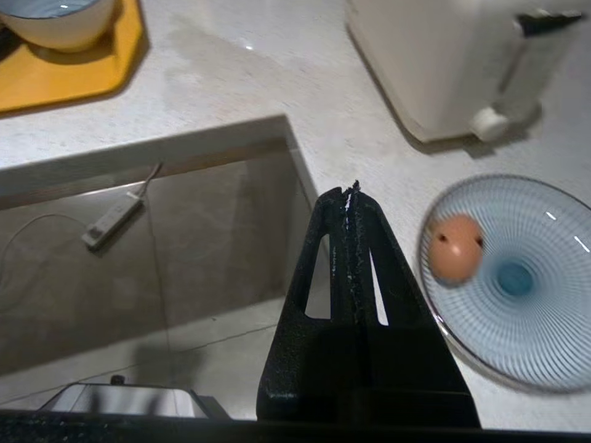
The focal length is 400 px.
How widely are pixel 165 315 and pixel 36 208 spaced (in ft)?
1.945

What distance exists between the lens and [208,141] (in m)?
0.421

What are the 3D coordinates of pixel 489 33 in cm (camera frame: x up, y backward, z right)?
(13.8, -28.4, 14.2)

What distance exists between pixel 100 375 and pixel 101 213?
52.0 cm

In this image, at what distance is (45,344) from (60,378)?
0.107 meters

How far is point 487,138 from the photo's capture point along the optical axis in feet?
1.203

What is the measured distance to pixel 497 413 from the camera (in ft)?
0.930

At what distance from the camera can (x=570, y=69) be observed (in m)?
0.473

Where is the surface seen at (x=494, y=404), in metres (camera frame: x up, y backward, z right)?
(-0.135, -0.286, 0.147)

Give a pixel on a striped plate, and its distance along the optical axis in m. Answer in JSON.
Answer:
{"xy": [564, 320], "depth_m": 0.308}

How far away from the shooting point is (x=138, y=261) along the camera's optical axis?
1.239 m

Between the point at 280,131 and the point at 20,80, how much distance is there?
278mm

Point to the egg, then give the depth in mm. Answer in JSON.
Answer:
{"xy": [454, 248], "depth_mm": 300}

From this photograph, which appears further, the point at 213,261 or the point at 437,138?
the point at 213,261

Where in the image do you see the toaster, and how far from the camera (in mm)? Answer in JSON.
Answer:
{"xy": [447, 67], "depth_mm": 311}

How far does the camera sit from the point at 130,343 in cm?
111.3

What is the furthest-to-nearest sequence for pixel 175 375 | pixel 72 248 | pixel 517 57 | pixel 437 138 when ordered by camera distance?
pixel 72 248, pixel 175 375, pixel 437 138, pixel 517 57

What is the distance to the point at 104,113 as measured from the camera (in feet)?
1.344

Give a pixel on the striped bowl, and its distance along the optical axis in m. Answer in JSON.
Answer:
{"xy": [61, 21], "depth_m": 0.390}

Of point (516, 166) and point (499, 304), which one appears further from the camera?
point (516, 166)

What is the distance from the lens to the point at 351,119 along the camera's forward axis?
1.380ft
